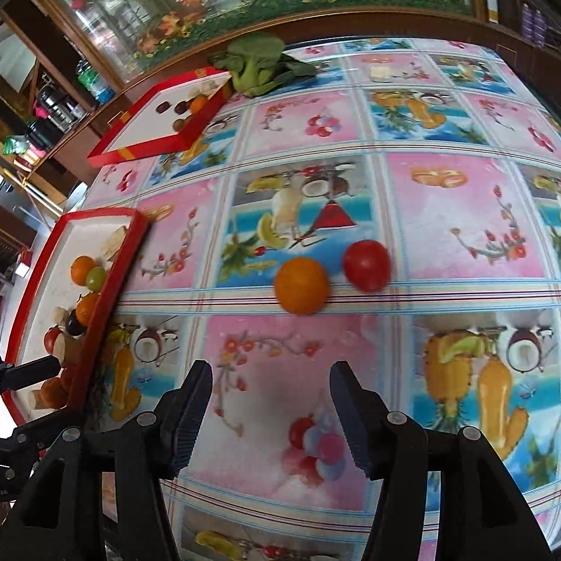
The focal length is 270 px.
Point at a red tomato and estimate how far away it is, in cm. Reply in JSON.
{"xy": [365, 259], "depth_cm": 15.1}
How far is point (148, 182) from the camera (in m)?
0.32
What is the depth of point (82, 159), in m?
1.15
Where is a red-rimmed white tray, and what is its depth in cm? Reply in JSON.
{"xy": [80, 233], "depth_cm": 32.0}
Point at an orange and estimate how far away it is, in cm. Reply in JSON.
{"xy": [302, 286], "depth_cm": 15.6}
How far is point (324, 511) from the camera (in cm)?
12.3
